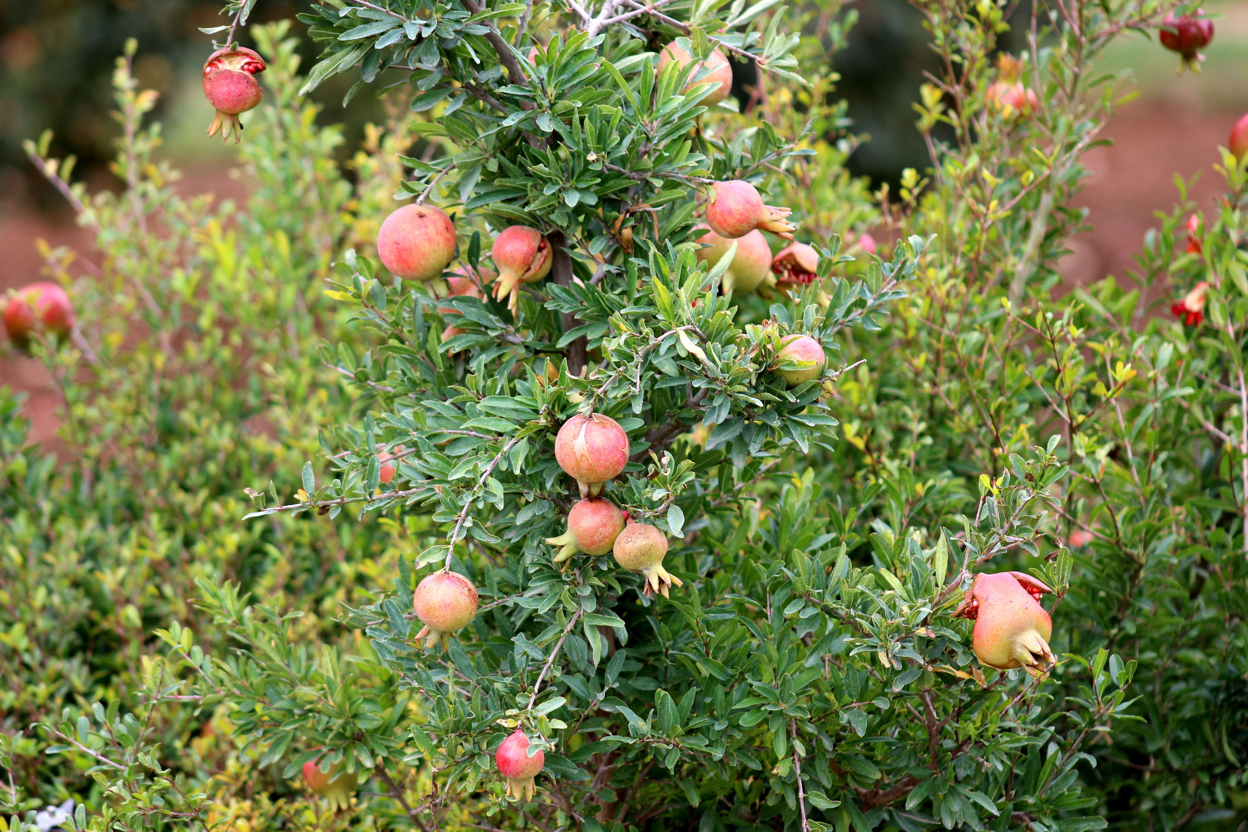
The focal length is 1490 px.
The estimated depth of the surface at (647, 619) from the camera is 1.42 m.
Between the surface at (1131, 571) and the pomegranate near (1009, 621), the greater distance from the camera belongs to the surface at (1131, 571).
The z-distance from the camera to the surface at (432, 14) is 1.21 m.
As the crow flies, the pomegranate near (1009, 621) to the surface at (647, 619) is 0.38 m.
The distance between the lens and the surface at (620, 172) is 1.29 m.
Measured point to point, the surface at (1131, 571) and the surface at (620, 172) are 0.69 m apart.
